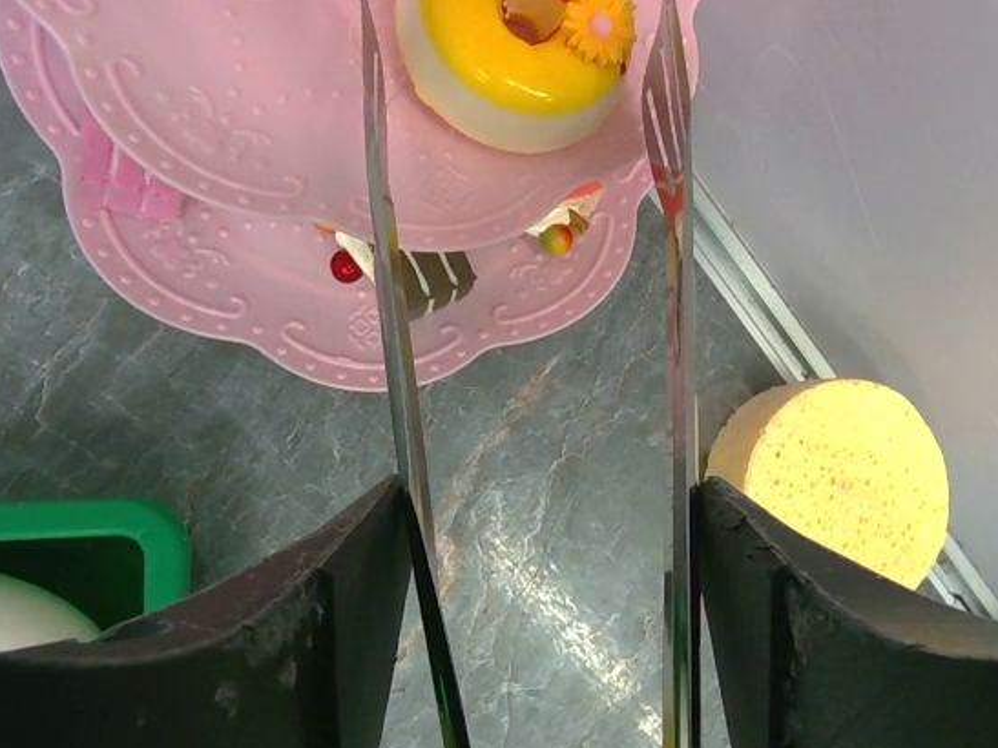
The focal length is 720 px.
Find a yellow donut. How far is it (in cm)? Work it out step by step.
Pixel: (515, 51)
Opposite edges: (404, 61), (626, 61)
Size in pixels = 626 - 404 = 222 px
True size ≈ 6.1 cm
Depth = focal length · true size / size in pixels = 720 · 6.1 / 222 = 19.8 cm
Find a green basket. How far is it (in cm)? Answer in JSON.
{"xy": [114, 557], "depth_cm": 26.1}
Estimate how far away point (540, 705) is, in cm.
31.9
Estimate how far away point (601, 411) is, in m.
0.332
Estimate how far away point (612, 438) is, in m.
0.333
